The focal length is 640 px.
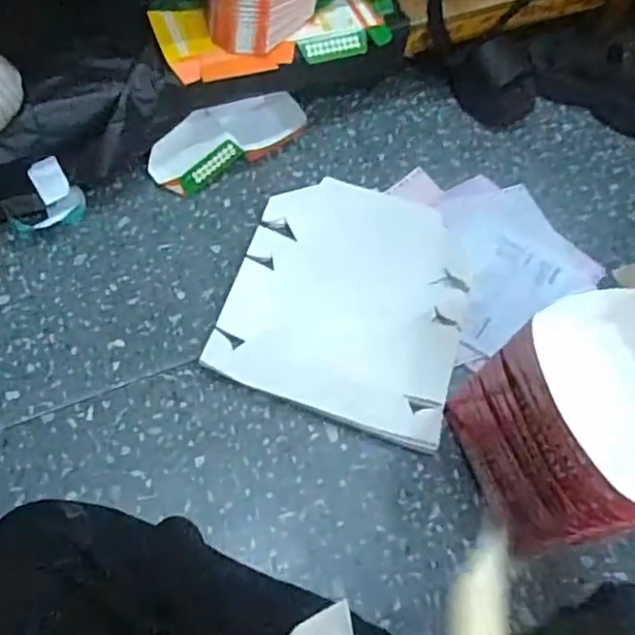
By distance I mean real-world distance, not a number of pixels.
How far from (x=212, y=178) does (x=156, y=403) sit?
0.355 m

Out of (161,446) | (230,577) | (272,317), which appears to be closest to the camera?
(230,577)

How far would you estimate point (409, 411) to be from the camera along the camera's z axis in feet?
2.574

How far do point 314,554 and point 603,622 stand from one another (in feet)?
0.912

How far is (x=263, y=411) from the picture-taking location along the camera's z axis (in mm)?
765

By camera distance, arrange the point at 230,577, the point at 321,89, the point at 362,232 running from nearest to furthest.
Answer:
1. the point at 230,577
2. the point at 362,232
3. the point at 321,89

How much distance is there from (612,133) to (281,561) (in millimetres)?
859

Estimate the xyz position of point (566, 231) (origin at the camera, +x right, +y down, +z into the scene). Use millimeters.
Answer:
(368, -130, 987)

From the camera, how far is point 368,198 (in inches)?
37.13

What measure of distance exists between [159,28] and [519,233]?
1.937ft

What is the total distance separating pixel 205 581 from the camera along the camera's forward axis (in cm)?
51.7

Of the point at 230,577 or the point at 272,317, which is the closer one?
the point at 230,577

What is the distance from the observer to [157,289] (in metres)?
0.827

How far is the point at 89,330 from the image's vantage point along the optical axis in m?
0.780

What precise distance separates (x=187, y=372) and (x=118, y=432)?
0.107 meters

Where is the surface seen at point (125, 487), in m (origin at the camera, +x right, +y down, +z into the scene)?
(-0.213, 0.187, 0.700)

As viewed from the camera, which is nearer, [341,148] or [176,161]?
[176,161]

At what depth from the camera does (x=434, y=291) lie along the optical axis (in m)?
0.876

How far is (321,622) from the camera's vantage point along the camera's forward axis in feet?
1.728

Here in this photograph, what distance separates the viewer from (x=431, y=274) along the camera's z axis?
2.917 feet

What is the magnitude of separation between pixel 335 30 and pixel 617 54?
55.1 centimetres

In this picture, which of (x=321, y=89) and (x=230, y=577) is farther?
(x=321, y=89)

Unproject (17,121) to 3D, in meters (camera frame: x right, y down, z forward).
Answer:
(-0.373, -0.243, 0.748)
